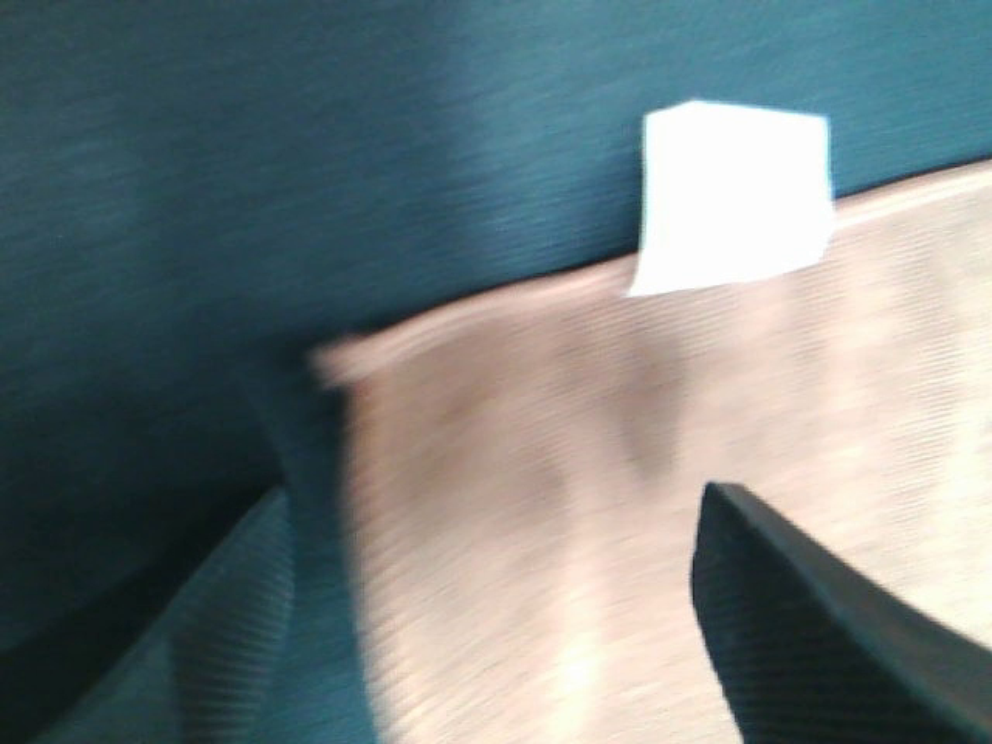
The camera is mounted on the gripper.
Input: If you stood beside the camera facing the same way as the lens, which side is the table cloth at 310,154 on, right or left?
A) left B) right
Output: A
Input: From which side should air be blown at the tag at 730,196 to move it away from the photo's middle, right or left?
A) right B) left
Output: B
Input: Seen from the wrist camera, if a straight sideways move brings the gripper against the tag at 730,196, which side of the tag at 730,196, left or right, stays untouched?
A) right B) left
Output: A
